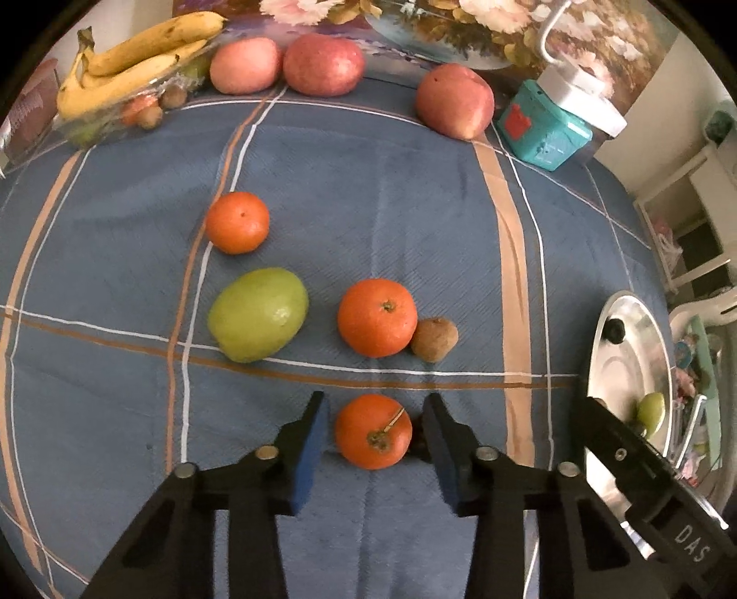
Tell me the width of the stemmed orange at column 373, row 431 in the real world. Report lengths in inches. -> around 1.4 in
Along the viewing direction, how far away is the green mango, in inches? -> around 4.6 in
